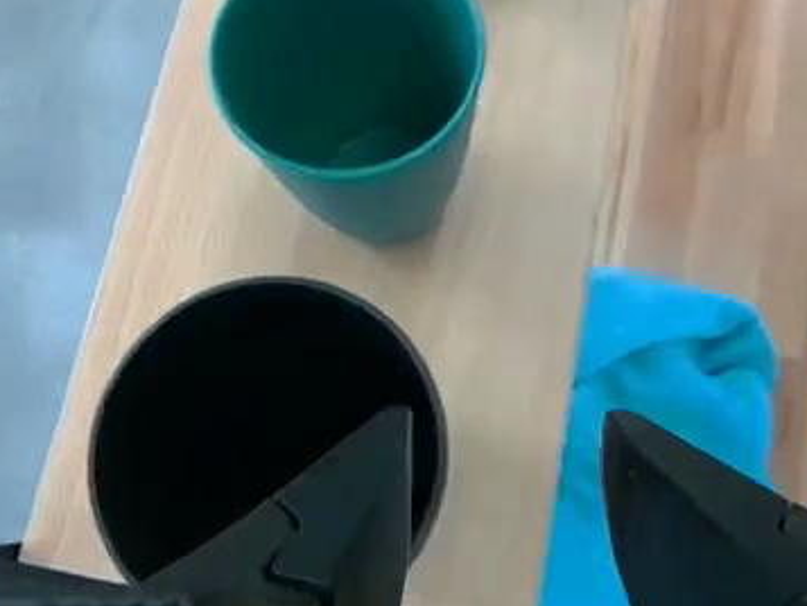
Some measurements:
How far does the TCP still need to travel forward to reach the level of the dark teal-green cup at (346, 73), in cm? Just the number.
19.0

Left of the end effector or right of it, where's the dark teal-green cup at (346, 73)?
left

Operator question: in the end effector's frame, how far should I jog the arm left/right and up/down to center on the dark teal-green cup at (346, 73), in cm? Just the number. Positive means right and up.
[-5.0, 4.8]

